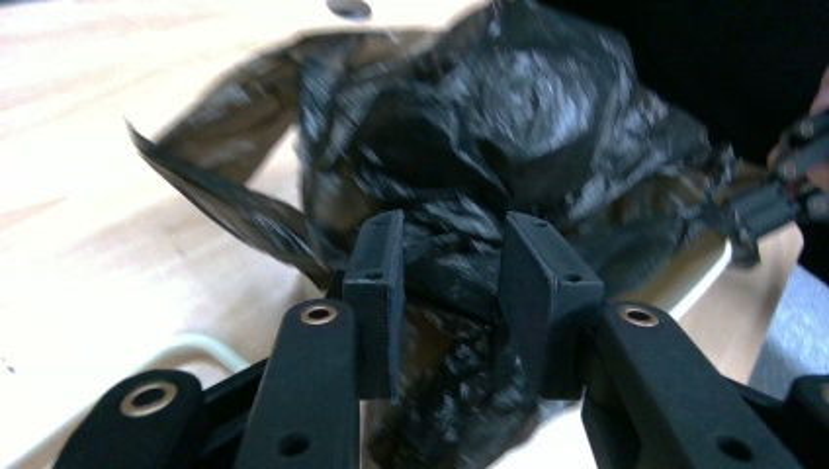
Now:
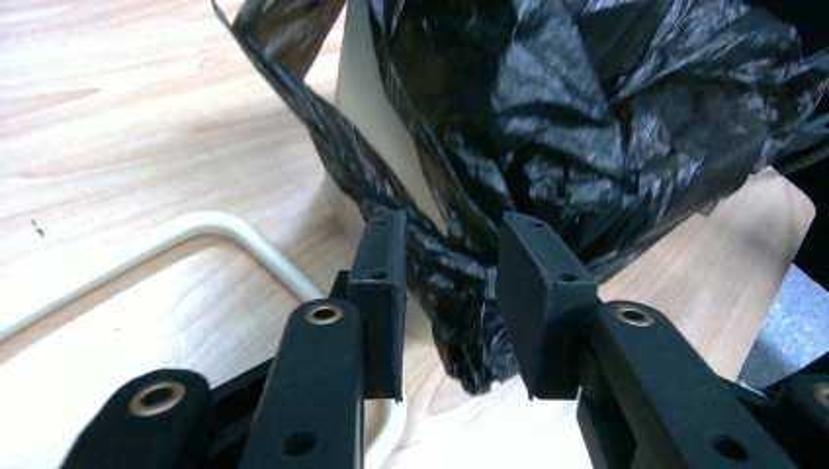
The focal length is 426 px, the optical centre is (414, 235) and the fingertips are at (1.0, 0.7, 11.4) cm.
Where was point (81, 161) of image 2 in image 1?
[50, 280]
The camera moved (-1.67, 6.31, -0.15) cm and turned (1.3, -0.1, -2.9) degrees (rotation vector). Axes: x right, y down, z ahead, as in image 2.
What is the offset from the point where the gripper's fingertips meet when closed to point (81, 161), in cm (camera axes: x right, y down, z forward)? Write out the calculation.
Match in image 1: (50, 280)
Lens distortion: small
Corrected for the turn = (50, 280) rotated by (-1.3, 0.1, 2.9) degrees = (48, 271)
Parallax in y = 271 - 161 = 110 px
Pixels from centre = 271 - 235 = 36 px
Depth = (focal length * move down - pixels from centre * move ahead) / parallax = (426 * 6.31 - 36 * (-0.15)) / 110 = (2688.06 - (-5.4)) / 110 = 2693.46 / 110 = 24.5 cm
Right of the camera ≈ -19.4 cm
Down from the camera ≈ -4.3 cm
From the fingertips = (right, down, depth) - fingertips = (-19.4, -4.3, 24.5) - (1.0, 0.7, 11.4) = (-20.4, -5.0, 13.1) cm
Between the fingers? no
